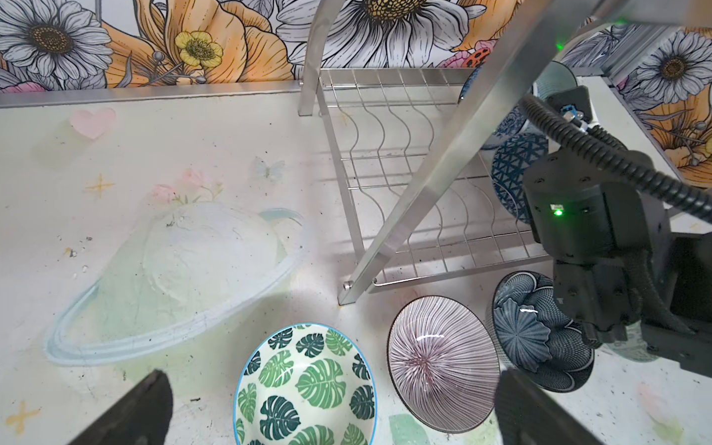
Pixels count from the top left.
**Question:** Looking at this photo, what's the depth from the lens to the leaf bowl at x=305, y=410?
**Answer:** Approximately 0.330 meters.

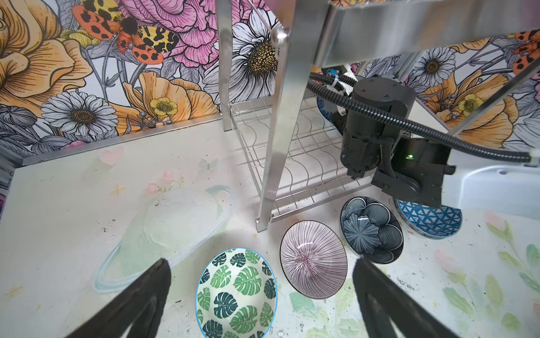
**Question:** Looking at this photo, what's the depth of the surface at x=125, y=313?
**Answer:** Approximately 0.062 meters.

